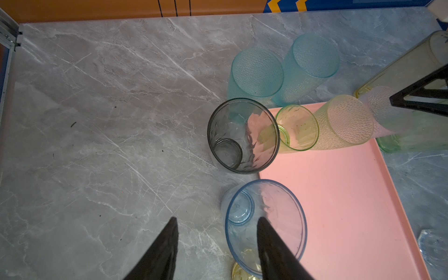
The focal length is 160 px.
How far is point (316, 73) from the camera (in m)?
0.238
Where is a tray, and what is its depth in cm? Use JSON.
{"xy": [361, 243], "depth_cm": 29.0}
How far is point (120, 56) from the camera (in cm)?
33.9
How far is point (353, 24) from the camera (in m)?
0.440
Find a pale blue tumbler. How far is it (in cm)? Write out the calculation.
Pixel: (310, 64)
Endpoints: (283, 61), (321, 83)
Size in pixels = sqrt((321 - 283)**2 + (83 - 61)**2) = 44 px
Actual size ~ 6.9 cm
Depth = focal length * actual size / size in pixels = 160 * 6.9 / 44 = 25.1 cm
